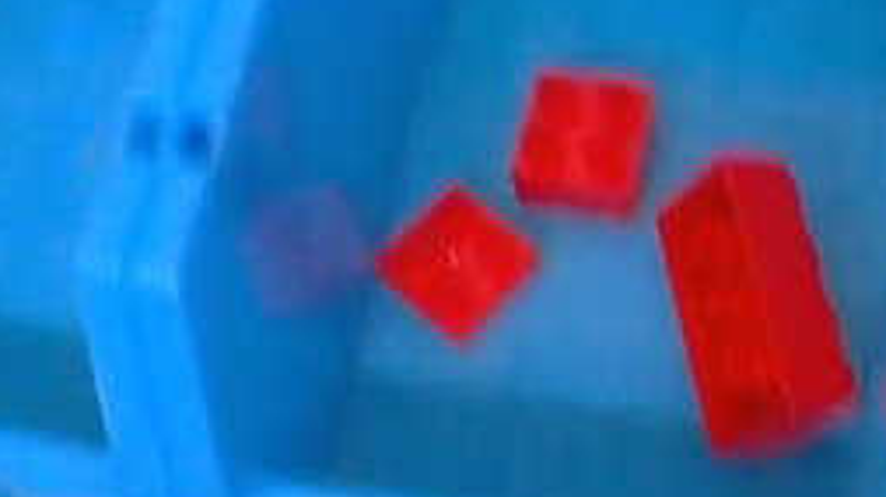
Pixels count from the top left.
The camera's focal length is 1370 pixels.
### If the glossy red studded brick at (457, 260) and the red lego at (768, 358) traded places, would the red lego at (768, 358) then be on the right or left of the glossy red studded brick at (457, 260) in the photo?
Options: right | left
left

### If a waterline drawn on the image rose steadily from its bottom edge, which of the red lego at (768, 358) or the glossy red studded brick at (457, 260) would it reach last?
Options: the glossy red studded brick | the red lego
the glossy red studded brick

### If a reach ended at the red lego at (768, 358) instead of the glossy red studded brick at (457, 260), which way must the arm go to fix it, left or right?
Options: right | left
left

